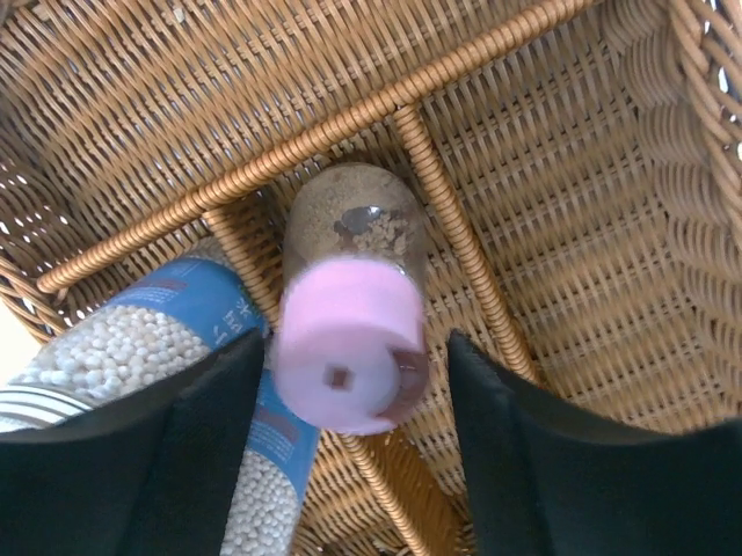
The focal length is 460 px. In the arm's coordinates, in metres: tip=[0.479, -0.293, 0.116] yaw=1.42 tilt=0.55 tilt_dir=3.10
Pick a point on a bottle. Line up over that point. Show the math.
Bottle: at (349, 342)
Spot straight below the gripper: (352, 333)
Offset right in the image ≈ 0.002 m
Offset up in the image ≈ 0.010 m
Image right, in the arm's axes = (cos(yaw), sin(yaw)) = (cos(1.42), sin(1.42)) = (0.150, 0.989)
Image up, in the arm's axes = (-sin(yaw), cos(yaw)) = (-0.989, 0.150)
Move = offset right × image right + offset up × image up = 0.002 × (0.150, 0.989) + 0.010 × (-0.989, 0.150) = (-0.010, 0.003) m
Target = tip + move = (0.479, -0.293) + (-0.010, 0.003) = (0.469, -0.290) m
Length of the move = √((-0.010)² + 0.003²) = 0.010 m
Lined up before the move (within 0.02 m)? 0.010 < 0.02, so yes
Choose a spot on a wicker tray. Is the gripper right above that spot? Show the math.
Wicker tray: at (562, 133)
Spot straight below the gripper: (352, 333)
Offset right in the image ≈ 0.086 m
Offset up in the image ≈ 0.062 m
Image right, in the arm's axes = (cos(yaw), sin(yaw)) = (cos(1.42), sin(1.42)) = (0.150, 0.989)
Image up, in the arm's axes = (-sin(yaw), cos(yaw)) = (-0.989, 0.150)
Move = offset right × image right + offset up × image up = 0.086 × (0.150, 0.989) + 0.062 × (-0.989, 0.150) = (-0.048, 0.094) m
Target = tip + move = (0.479, -0.293) + (-0.048, 0.094) = (0.431, -0.199) m
Length of the move = √((-0.048)² + 0.094²) = 0.106 m
Lined up (within 0.02 m)? 0.106 ≥ 0.02, so no
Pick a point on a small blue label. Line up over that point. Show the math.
Small blue label: at (199, 292)
Spot straight below the gripper: (352, 333)
Offset right in the image ≈ -0.059 m
Offset up in the image ≈ 0.004 m
Image right, in the arm's axes = (cos(yaw), sin(yaw)) = (cos(1.42), sin(1.42)) = (0.150, 0.989)
Image up, in the arm's axes = (-sin(yaw), cos(yaw)) = (-0.989, 0.150)
Move = offset right × image right + offset up × image up = -0.059 × (0.150, 0.989) + 0.004 × (-0.989, 0.150) = (-0.013, -0.058) m
Target = tip + move = (0.479, -0.293) + (-0.013, -0.058) = (0.466, -0.351) m
Length of the move = √((-0.013)² + (-0.058)²) = 0.059 m
Lined up before the move (within 0.02 m)? 0.059 ≥ 0.02, so no
